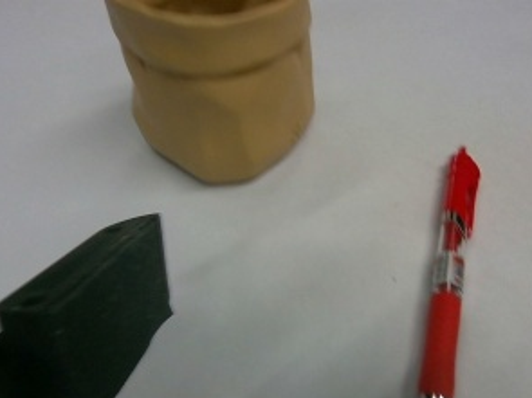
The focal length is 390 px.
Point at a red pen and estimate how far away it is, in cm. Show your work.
Pixel: (449, 287)
Endpoints: (432, 288), (462, 292)
Size in pixels = √((462 − 432)² + (292 − 288)²) = 30 px
Real size ≈ 1.2 cm
Depth = focal length × real size ÷ size in pixels = 390 × 1.2 ÷ 30 = 15.6 cm
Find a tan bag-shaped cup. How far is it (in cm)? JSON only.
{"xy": [215, 81], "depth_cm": 13.9}
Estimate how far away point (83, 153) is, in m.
0.195
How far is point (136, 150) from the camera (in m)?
0.199
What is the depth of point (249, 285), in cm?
15.7
